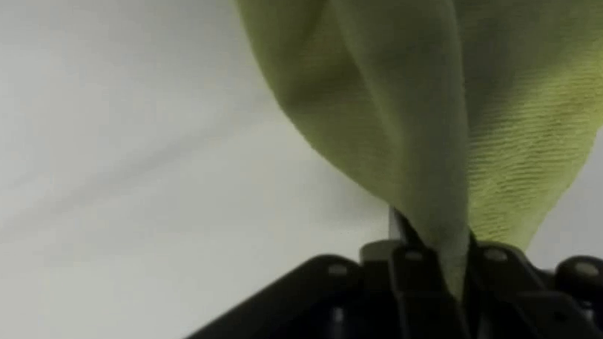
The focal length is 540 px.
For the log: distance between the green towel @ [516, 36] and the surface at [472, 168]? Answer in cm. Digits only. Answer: 4.3
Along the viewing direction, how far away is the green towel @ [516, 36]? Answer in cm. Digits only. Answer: 16.5
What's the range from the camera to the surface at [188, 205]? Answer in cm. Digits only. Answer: 22.0
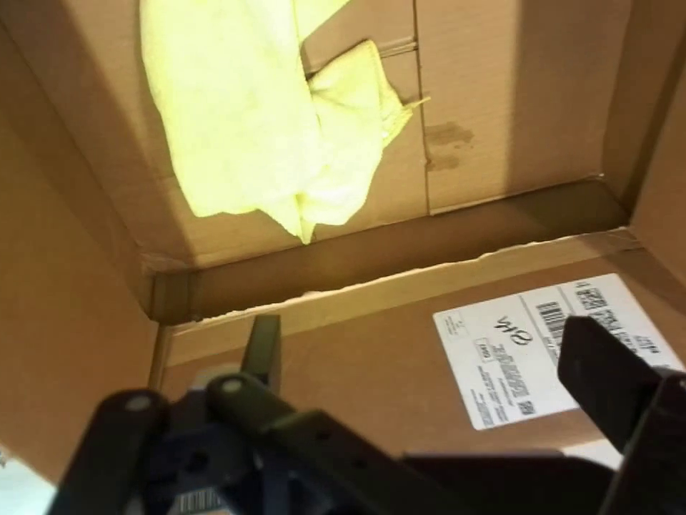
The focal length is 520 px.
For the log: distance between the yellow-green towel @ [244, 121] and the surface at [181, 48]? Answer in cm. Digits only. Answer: 6.2
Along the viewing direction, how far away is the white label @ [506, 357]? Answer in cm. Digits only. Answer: 38.9
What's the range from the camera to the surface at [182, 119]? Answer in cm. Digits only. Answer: 36.7
